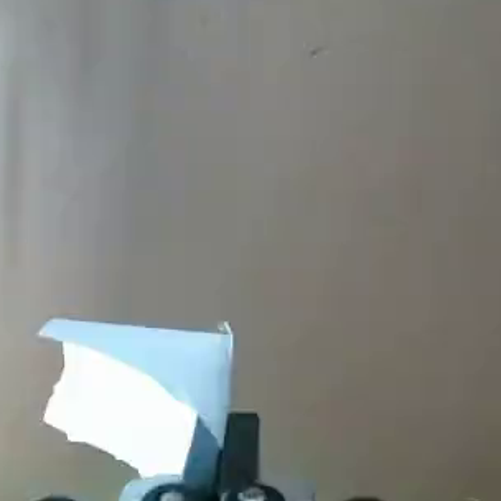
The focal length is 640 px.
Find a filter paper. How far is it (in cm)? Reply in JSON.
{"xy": [140, 389], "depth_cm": 18.0}
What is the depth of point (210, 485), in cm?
11.7
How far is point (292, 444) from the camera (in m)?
0.540
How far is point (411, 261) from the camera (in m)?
0.454
